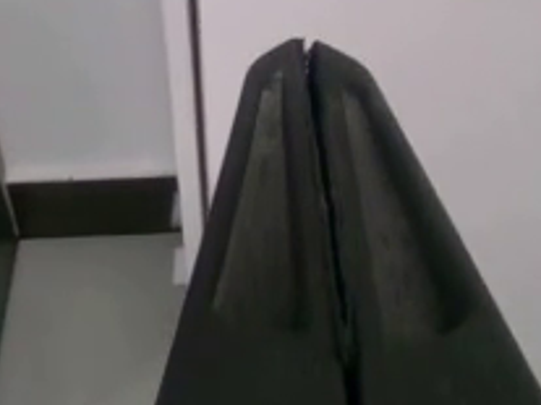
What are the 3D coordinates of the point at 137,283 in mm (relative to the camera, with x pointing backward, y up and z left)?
(-754, -68, 116)

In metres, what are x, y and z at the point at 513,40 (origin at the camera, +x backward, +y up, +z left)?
(-0.330, 0.062, -0.091)

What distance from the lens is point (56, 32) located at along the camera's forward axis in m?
0.63

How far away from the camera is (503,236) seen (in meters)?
0.42

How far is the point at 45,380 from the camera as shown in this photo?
2.299 ft

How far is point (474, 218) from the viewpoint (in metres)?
0.41

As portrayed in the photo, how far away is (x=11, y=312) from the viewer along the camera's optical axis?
738 millimetres

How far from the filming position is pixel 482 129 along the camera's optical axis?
36.5cm

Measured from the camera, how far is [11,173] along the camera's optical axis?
0.73 metres

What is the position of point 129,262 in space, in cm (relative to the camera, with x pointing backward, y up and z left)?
(-76.6, -5.1, 12.5)

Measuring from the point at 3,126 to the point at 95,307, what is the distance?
6.63 inches

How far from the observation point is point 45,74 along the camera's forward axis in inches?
25.95

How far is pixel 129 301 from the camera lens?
0.74 metres

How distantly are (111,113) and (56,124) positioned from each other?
0.05 metres
